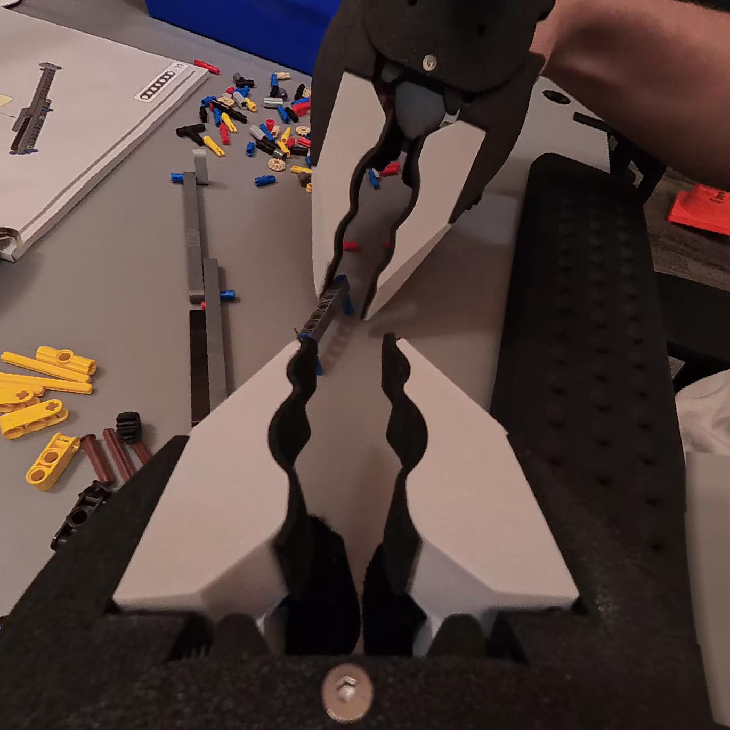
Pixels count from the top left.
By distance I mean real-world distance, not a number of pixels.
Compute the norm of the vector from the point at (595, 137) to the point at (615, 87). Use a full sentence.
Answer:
In the real scene, the point at (595, 137) and the point at (615, 87) are separated by 248 mm, point to point.
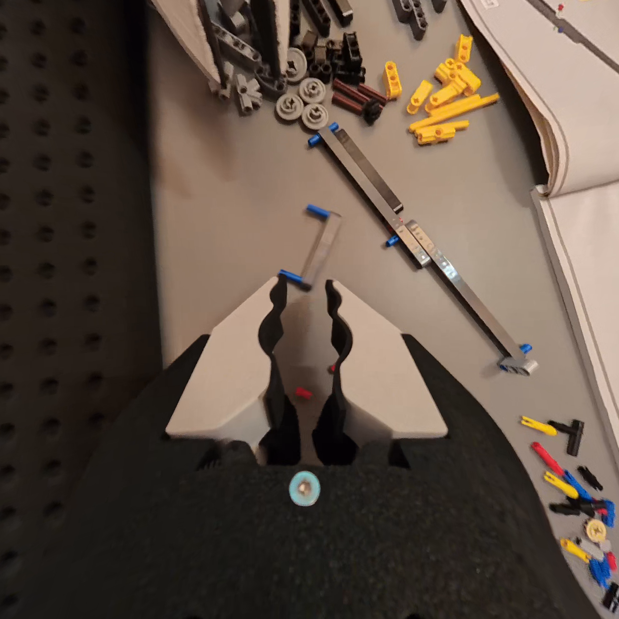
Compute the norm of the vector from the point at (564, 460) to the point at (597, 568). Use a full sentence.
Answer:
In the real scene, the point at (564, 460) and the point at (597, 568) are separated by 64 mm, point to point.
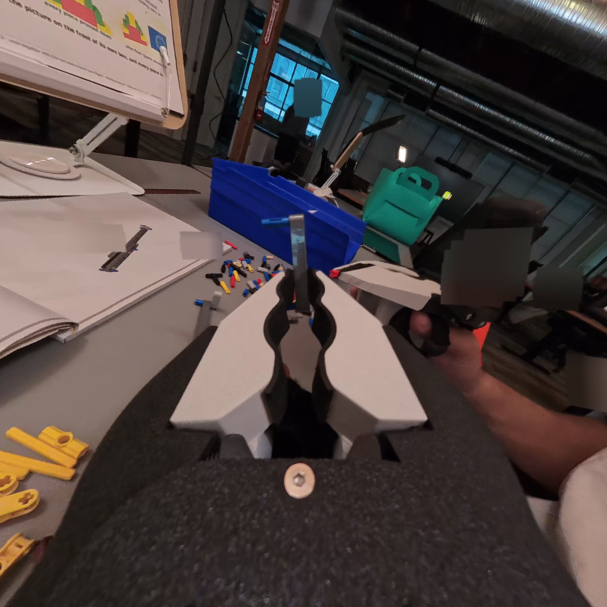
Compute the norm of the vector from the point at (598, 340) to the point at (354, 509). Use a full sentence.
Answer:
In the real scene, the point at (598, 340) and the point at (354, 509) are separated by 4126 mm, point to point.
